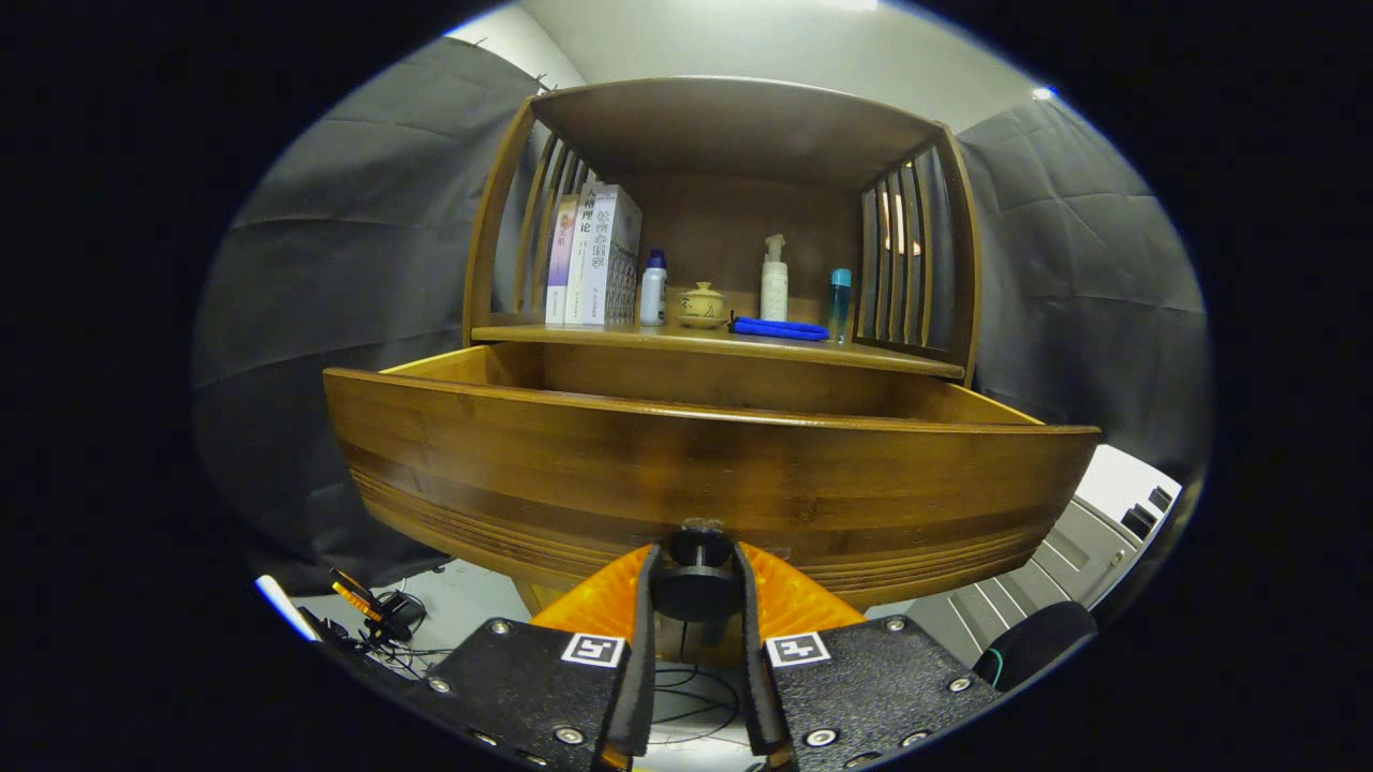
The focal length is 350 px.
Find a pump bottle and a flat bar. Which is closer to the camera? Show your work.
Pump bottle: pixel (773, 282), depth ≈ 53.4 cm
Flat bar: pixel (781, 329), depth ≈ 47.8 cm
Comparison: 47.8 < 53.4
Closer to the camera: flat bar
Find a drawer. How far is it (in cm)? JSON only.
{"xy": [708, 472], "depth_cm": 14.5}
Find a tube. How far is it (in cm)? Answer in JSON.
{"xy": [838, 303], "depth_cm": 52.8}
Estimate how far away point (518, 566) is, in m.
0.163
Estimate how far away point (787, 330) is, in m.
0.476
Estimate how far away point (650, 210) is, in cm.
58.3
